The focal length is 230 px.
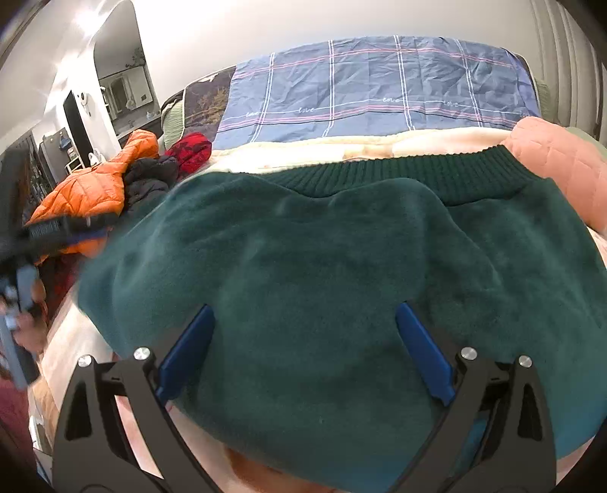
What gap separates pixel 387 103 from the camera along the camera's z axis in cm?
76.0

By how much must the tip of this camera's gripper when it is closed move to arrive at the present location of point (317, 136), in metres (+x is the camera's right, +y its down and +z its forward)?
(0.050, -0.427, 0.687)

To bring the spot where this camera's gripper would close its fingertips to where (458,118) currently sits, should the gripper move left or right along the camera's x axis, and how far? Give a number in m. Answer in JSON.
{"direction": "right", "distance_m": 0.590}

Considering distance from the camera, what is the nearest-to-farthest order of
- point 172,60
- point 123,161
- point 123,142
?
point 123,161 < point 172,60 < point 123,142

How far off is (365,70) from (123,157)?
0.970m

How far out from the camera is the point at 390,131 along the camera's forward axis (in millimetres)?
697

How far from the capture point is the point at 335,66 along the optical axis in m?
0.834

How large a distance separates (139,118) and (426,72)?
159.20 inches

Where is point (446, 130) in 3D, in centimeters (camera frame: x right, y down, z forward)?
(36.1, -27.9, 46.3)

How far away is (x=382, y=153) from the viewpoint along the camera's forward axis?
464 mm

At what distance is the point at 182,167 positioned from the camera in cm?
64.8

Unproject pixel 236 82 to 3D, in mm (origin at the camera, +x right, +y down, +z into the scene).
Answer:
(-363, -858, 1013)

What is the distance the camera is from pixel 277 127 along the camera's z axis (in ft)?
2.946

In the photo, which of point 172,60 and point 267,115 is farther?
point 172,60

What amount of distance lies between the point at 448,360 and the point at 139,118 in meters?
4.370

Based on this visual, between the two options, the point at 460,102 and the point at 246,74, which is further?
the point at 246,74

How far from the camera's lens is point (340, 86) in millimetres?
841

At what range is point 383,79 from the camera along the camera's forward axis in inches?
30.20

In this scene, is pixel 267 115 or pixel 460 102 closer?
pixel 460 102

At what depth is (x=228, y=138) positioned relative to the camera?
94.7cm

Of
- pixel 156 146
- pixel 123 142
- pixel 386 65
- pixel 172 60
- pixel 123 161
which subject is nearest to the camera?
pixel 123 161

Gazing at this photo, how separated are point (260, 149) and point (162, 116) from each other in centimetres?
126.2

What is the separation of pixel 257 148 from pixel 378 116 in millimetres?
464

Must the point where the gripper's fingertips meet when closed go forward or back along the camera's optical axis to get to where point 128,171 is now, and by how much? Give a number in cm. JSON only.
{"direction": "forward", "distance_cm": 35.2}

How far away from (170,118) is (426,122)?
5.136 feet

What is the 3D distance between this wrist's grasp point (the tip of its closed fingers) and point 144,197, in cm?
52.1

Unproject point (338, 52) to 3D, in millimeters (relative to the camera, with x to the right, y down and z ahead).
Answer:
(163, -868, 812)
